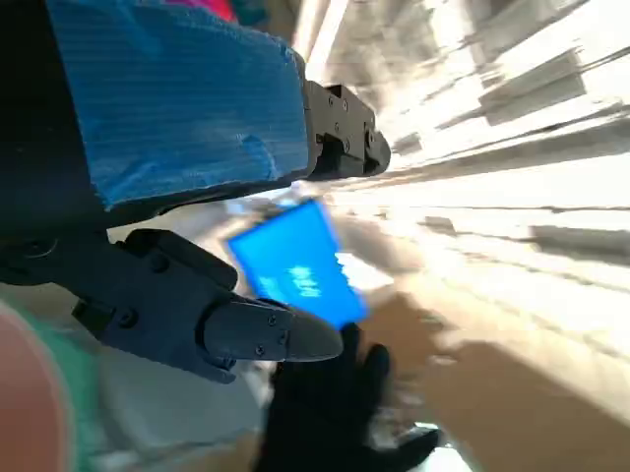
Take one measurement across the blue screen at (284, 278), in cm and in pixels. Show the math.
Physical span: about 37.6 cm
Opposite edges: (253, 292), (337, 257)
Span in the image = sqrt((337 - 253)^2 + (292 - 257)^2) = 91 px
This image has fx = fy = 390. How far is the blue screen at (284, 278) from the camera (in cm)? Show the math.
Depth = focal length * physical span / span in the image = 390 * 37.6 / 91 = 161.1 cm
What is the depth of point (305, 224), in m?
1.52
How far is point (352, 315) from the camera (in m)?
1.68
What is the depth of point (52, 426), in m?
0.30
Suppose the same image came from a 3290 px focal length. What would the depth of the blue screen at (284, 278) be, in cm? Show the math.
Depth = focal length * physical span / span in the image = 3290 * 37.6 / 91 = 1359.4 cm
